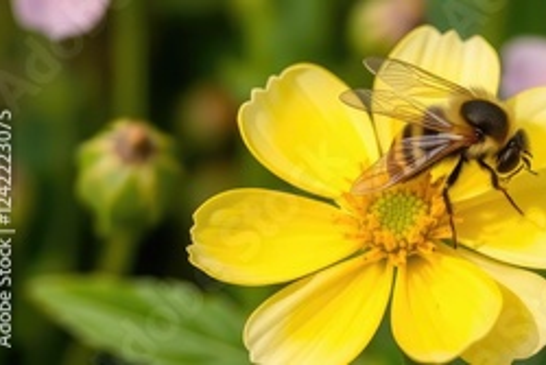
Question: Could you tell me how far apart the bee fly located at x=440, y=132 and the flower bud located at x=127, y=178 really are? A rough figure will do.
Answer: Going straight from the bee fly located at x=440, y=132 to the flower bud located at x=127, y=178 covers 0.04 metres.

